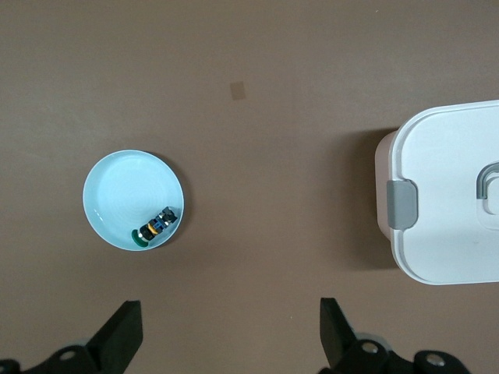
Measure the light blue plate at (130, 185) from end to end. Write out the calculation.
Real size ≈ 18.3 cm
Edge pixels: (133, 150), (133, 250)
Apparent size = 250 − 150 = 100 px
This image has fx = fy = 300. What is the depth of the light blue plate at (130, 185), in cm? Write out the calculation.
Distance from the camera = focal length × real size / apparent size = 300 × 18.3 / 100 = 54.9 cm
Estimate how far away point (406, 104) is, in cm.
51.5
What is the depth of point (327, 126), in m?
0.525
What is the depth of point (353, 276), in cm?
56.4
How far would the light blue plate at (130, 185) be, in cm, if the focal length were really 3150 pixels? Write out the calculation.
Distance from the camera = focal length × real size / apparent size = 3150 × 18.3 / 100 = 576.5 cm
